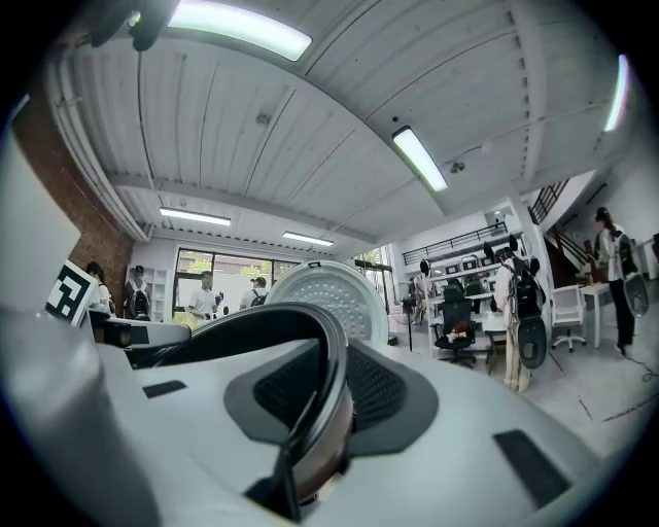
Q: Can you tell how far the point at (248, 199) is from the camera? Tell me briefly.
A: About 7.3 feet from the camera.
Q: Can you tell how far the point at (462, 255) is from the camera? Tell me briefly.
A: About 7.8 feet from the camera.
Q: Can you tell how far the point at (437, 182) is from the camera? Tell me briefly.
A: About 5.4 feet from the camera.
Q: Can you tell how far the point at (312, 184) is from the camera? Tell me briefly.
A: About 7.1 feet from the camera.
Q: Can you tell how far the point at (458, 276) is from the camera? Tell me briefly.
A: About 7.7 feet from the camera.
